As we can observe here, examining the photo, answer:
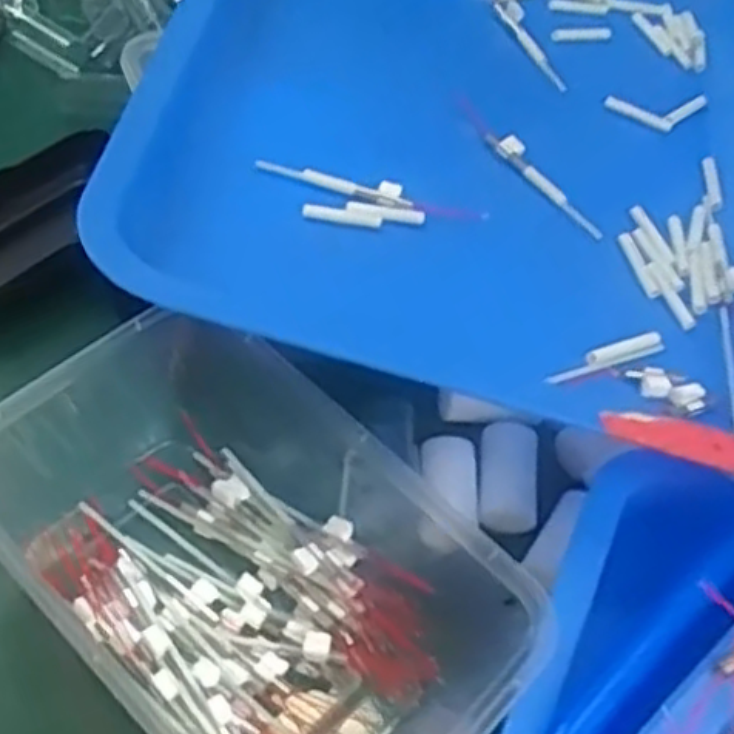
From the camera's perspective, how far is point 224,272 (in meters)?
0.341

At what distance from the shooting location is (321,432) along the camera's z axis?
0.385 metres

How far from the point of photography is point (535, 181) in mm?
417

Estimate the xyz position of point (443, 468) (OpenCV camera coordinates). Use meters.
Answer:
(0.028, 0.039, 0.387)

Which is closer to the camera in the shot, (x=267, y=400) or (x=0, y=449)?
(x=0, y=449)

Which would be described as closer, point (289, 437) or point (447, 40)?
point (289, 437)

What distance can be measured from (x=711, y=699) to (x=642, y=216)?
0.200 meters

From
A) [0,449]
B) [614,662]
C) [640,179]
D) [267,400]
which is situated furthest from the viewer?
[640,179]

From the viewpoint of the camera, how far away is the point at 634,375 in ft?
1.198

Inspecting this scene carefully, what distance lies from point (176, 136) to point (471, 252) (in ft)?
0.399

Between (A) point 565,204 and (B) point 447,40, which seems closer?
(A) point 565,204

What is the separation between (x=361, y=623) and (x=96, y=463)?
0.377 feet

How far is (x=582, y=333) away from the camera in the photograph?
0.373 meters

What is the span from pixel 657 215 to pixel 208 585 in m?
0.237

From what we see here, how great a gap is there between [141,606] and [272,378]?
0.342ft

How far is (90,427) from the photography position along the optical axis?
365 millimetres

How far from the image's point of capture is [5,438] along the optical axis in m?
0.344

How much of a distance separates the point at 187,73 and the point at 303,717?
242 millimetres

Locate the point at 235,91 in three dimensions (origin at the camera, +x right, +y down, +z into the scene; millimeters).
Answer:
(-54, -112, 388)

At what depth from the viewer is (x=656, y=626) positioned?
310mm

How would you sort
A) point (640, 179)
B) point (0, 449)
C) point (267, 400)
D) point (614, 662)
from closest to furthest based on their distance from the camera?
1. point (614, 662)
2. point (0, 449)
3. point (267, 400)
4. point (640, 179)

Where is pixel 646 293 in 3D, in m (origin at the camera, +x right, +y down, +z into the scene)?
(0.105, -0.028, 0.396)

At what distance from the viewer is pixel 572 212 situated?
0.411 m
